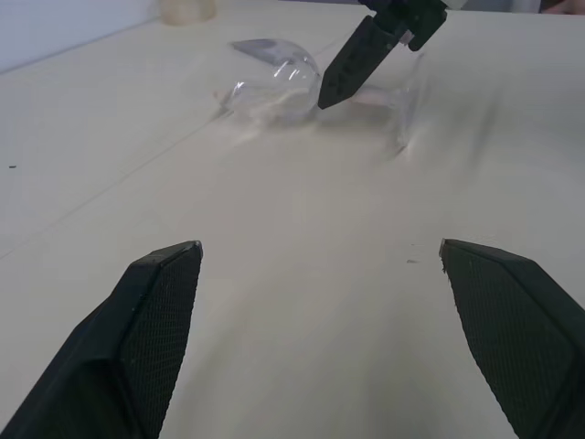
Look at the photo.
**Question:** In the actual world, the spot at pixel (535,348) is how far from the spot at pixel (499,325) in centimeters? Roughly is fine.
**Answer:** approximately 1 centimetre

**Question:** Is it the spot at pixel (3,163) or the spot at pixel (516,388) that's closer to the camera?
**Answer:** the spot at pixel (516,388)

**Question:** How far away does the spot at pixel (484,340) sit from the point where this was shot in centimeters? Roughly is fine.
**Answer:** approximately 8 centimetres

**Question:** What's the depth to the spot at pixel (171,378) in centimeters? Roughly is fine.
**Answer:** approximately 8 centimetres

**Question:** Depth reading at the spot at pixel (535,348) in centimeters? Roughly is fine.
**Answer:** approximately 6 centimetres

